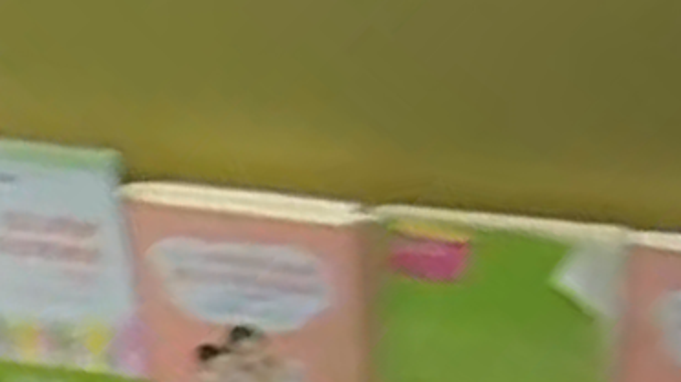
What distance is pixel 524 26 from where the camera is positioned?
0.971 m

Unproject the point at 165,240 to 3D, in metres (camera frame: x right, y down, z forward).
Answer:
(-0.130, 0.037, 1.028)

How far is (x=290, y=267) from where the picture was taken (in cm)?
102.5

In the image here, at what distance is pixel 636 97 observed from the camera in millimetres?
1029

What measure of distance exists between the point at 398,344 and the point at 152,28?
301mm

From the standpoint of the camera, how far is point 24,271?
108.2 cm

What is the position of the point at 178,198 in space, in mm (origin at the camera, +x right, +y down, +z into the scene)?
(-120, 5, 1023)

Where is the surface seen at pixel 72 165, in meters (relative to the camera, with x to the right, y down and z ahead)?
(-0.198, -0.019, 1.018)

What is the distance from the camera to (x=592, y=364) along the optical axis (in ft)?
3.332

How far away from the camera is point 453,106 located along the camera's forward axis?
106.4 cm

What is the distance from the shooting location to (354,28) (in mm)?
997

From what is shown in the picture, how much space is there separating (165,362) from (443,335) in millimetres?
229

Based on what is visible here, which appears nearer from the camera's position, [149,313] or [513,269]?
[513,269]

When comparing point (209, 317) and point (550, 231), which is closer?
point (550, 231)

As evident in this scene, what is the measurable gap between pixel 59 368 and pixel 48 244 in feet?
0.391

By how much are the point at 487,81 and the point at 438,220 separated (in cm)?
12.1

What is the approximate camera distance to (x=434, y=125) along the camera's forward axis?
108.6cm

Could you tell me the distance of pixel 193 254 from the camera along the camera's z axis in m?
1.033

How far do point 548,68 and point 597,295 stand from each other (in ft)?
0.548

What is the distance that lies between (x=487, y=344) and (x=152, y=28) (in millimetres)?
342
